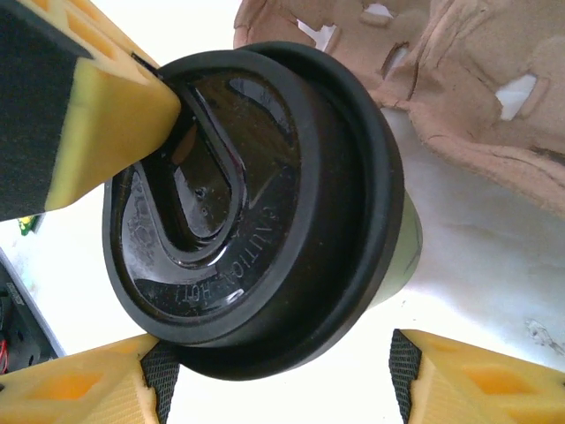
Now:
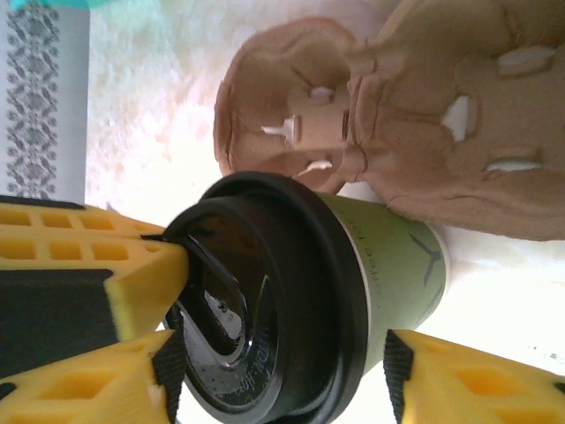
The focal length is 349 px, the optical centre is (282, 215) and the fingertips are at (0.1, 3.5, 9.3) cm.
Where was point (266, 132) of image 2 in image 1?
[298, 27]
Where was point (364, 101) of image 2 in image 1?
[450, 19]
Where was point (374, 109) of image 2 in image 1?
[452, 37]
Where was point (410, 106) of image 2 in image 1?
[482, 57]
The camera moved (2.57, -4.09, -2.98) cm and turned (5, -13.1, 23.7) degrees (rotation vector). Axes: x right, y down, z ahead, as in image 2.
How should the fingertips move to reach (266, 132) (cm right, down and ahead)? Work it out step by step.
Same point in image 1: (298, 27)
Lens distortion: small
Without the rotation = (298, 27) rotated by (-5, 13.1, -23.7) degrees = (305, 55)
Disparity in y = 55 - 132 = -77 px
Pixels from centre = 55 - 215 = -160 px
Depth = (focal length * move down - pixels from centre * move ahead) / disparity = (349 * (-4.09) - (-160) * (-2.98)) / (-77) = (-1427.41 - 476.8) / (-77) = -1904.21 / (-77) = 24.7 cm
Right of the camera = (x - centre x) * depth / focal length = (266 - 282) * 24.7 / 349 = -1.1 cm
Down from the camera = (y - centre y) * depth / focal length = (132 - 215) * 24.7 / 349 = -5.9 cm
From the fingertips = (right, down, depth) - fingertips = (-1.1, -5.9, 24.7) - (0.1, 3.5, 9.3) = (-1.2, -9.4, 15.4) cm
Between the fingers? no
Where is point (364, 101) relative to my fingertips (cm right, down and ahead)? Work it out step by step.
Same point in image 1: (450, 19)
Lens distortion: small
Without the rotation = (450, 19) rotated by (-5, 13.1, -23.7) degrees = (447, -32)
Disparity in y = -32 - 101 = -133 px
Pixels from centre = -32 - 215 = -247 px
Depth = (focal length * move down - pixels from centre * move ahead) / disparity = (349 * (-4.09) - (-247) * (-2.98)) / (-133) = (-1427.41 - 736.06) / (-133) = -2163.47 / (-133) = 16.3 cm
Right of the camera = (x - centre x) * depth / focal length = (364 - 282) * 16.3 / 349 = 3.8 cm
Down from the camera = (y - centre y) * depth / focal length = (101 - 215) * 16.3 / 349 = -5.3 cm
From the fingertips = (right, down, depth) - fingertips = (3.8, -5.3, 16.3) - (0.1, 3.5, 9.3) = (3.7, -8.8, 7.0) cm
Between the fingers? no
